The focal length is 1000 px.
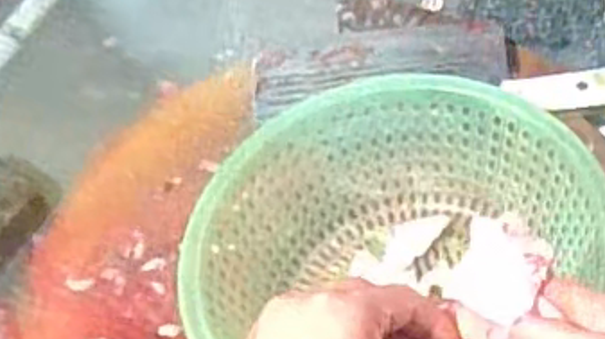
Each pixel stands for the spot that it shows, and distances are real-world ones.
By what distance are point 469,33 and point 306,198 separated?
0.653 feet

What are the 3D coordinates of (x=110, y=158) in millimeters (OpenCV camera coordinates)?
(-135, -6, 751)

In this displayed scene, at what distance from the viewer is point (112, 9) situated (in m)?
0.88

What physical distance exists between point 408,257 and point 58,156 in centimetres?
30.2

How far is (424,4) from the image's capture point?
830 millimetres

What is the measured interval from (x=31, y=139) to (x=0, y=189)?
8.4cm

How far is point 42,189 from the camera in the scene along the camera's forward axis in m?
0.77

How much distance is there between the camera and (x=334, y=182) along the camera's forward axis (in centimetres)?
66.7

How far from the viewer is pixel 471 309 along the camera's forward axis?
17.55 inches

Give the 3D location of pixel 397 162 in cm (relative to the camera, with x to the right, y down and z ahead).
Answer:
(6.3, -0.5, 66.6)

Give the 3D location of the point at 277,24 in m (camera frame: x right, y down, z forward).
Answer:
(-0.019, -0.119, 0.853)

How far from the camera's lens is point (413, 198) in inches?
26.55

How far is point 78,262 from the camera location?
698 millimetres

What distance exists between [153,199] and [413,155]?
0.19 meters

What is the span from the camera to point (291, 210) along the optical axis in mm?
656

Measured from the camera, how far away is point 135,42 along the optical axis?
86.1 cm

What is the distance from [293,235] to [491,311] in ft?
0.81
